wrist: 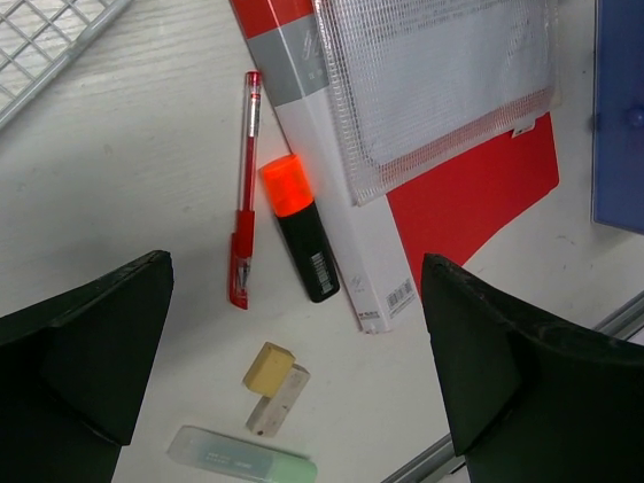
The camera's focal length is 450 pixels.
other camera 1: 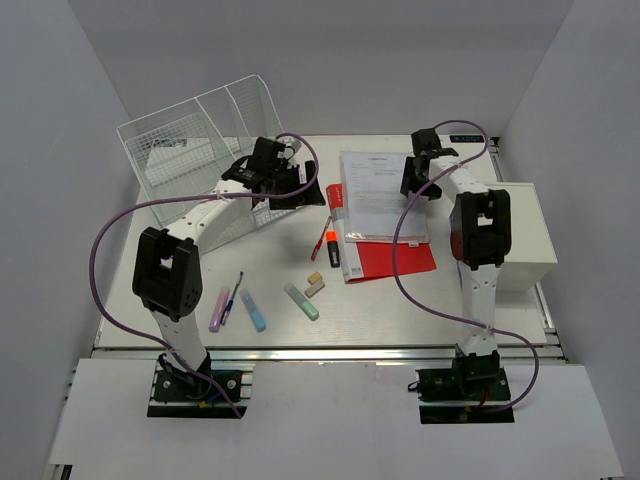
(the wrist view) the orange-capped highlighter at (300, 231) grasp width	0.03 meters
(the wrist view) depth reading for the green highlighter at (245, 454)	0.31 meters
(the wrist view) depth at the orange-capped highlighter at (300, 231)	0.29 meters
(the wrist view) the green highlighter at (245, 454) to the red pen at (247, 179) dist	0.19 meters
